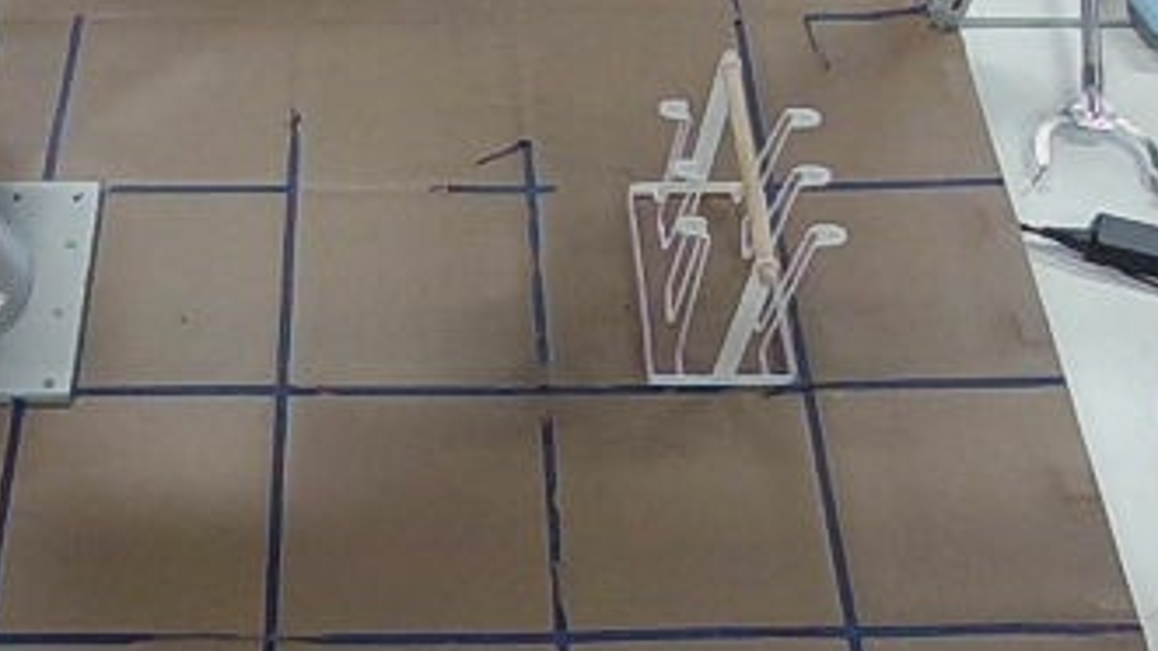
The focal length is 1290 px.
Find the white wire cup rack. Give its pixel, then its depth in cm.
(715, 267), 124.7 cm
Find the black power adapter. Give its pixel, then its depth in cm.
(1128, 236), 132.3 cm
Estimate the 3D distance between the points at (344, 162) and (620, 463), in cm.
43.0
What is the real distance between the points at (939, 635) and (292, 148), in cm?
77.2
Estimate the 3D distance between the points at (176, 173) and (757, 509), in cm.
66.0
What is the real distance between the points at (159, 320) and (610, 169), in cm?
47.7
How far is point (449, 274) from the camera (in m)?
1.244
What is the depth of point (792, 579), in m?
1.083
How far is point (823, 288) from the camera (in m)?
1.230
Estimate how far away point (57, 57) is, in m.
1.391
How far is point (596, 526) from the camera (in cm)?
111.1
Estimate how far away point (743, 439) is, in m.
1.154
